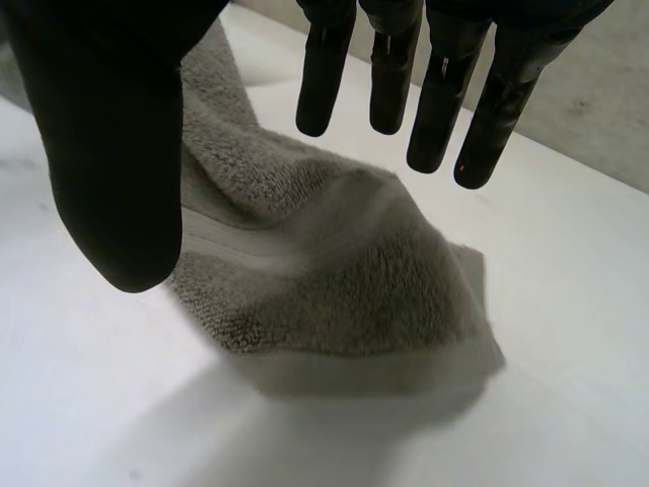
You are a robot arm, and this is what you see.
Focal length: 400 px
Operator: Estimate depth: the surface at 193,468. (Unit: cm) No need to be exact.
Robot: Approximately 15 cm
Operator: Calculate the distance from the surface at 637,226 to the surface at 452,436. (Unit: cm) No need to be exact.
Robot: Approximately 44 cm
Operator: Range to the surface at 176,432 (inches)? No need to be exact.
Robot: Approximately 6 in
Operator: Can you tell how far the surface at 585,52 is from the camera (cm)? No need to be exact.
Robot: Approximately 59 cm
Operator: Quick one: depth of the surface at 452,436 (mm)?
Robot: Approximately 189 mm
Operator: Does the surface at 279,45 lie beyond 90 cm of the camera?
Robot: No
